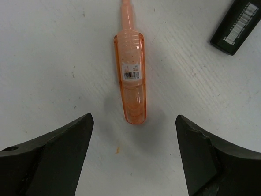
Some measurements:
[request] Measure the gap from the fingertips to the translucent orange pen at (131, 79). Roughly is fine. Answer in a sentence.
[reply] The separation between the fingertips and the translucent orange pen at (131, 79) measures 3 centimeters.
